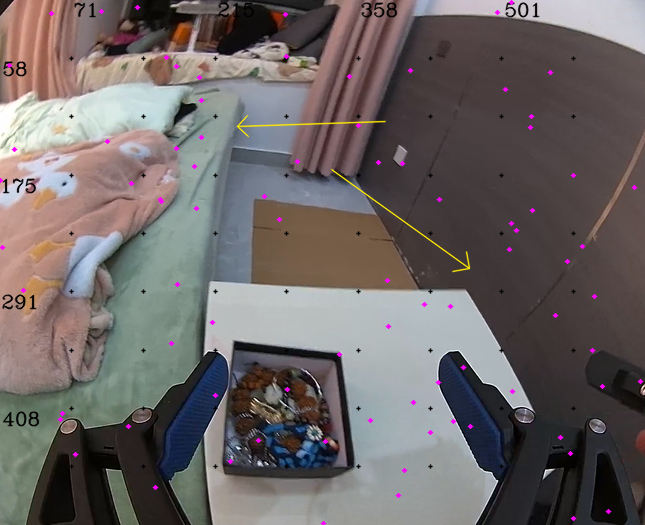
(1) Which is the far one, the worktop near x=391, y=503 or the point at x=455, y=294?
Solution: the point at x=455, y=294
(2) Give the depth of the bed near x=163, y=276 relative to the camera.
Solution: 355 mm
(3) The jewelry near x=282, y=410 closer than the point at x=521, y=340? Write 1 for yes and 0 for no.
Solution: 1
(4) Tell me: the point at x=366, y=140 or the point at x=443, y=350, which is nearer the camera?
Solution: the point at x=443, y=350
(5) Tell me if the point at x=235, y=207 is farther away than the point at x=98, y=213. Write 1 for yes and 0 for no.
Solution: 1
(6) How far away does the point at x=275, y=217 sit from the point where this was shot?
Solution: 1323 mm
